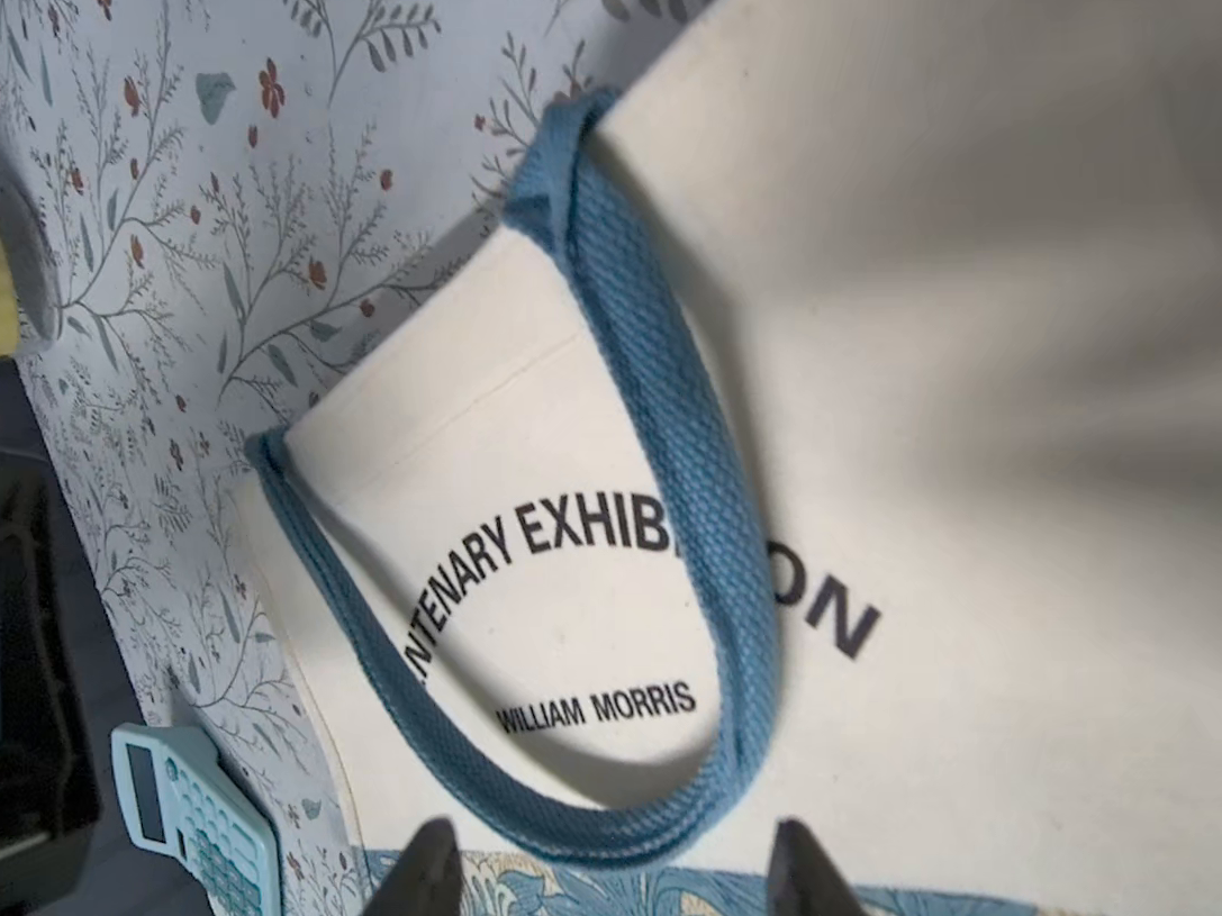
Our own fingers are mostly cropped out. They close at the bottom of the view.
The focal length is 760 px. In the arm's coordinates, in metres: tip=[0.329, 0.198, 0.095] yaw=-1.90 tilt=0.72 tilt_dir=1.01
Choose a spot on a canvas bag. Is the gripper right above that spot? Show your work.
Canvas bag: pixel (1186, 673)
Where the gripper would land: (863, 616)
Error right in the image ≈ 0.050 m
Error up in the image ≈ 0.005 m (as if seen from straight overhead; perspective puts the point's pixel below the landing spot)
Image right, in the arm's axes = (cos(yaw), sin(yaw)) = (cos(-1.90), sin(-1.90)) = (-0.323, -0.946)
Image up, in the arm's axes = (-sin(yaw), cos(yaw)) = (0.946, -0.323)
Move = error right × image right + error up × image up = 0.050 × (-0.323, -0.946) + 0.005 × (0.946, -0.323) = (-0.011, -0.049) m
Goal = tip + move = (0.329, 0.198) + (-0.011, -0.049) = (0.318, 0.149) m
Distance to move = √((-0.011)² + (-0.049)²) = 0.050 m
Lined up (within 0.02 m)? 0.050 ≥ 0.02, so no
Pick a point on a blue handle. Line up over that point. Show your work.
Blue handle: pixel (564, 209)
Where the gripper would land: (863, 616)
Error right in the image ≈ -0.060 m
Error up in the image ≈ 0.070 m
Image right, in the arm's axes = (cos(yaw), sin(yaw)) = (cos(-1.90), sin(-1.90)) = (-0.323, -0.946)
Image up, in the arm's axes = (-sin(yaw), cos(yaw)) = (0.946, -0.323)
Move = error right × image right + error up × image up = -0.060 × (-0.323, -0.946) + 0.070 × (0.946, -0.323) = (0.086, 0.034) m
Goal = tip + move = (0.329, 0.198) + (0.086, 0.034) = (0.415, 0.232) m
Distance to move = √(0.086² + 0.034²) = 0.092 m
Lined up before the move (within 0.02 m)? 0.092 ≥ 0.02, so no
